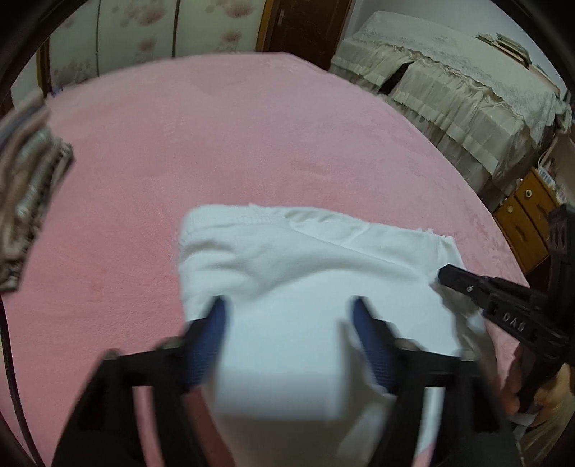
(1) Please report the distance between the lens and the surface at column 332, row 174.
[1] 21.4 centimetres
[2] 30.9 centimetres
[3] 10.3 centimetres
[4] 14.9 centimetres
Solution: 2
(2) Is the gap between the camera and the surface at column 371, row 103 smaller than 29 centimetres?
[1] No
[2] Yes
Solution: 1
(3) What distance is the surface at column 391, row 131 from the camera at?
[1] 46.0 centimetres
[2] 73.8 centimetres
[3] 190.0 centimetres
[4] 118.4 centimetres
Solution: 1
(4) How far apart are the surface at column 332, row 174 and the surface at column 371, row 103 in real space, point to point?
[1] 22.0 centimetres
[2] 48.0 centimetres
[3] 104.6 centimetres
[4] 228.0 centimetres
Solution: 2
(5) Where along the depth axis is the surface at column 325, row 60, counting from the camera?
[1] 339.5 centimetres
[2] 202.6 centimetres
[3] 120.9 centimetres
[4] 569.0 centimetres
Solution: 2
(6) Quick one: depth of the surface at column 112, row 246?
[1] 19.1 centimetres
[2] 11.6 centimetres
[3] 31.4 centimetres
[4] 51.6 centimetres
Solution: 1
